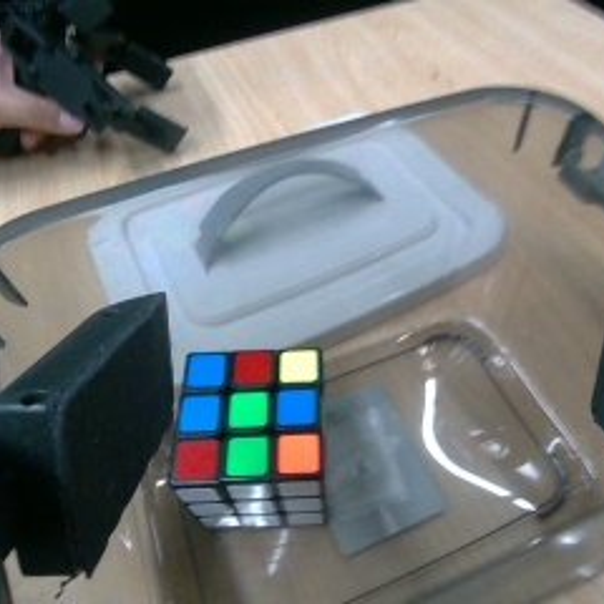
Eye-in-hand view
The multicoloured cube sits 197 mm from the camera.
Measured along its longest side, the multicoloured cube is about 75 mm.
The multicoloured cube measures 53 mm across.
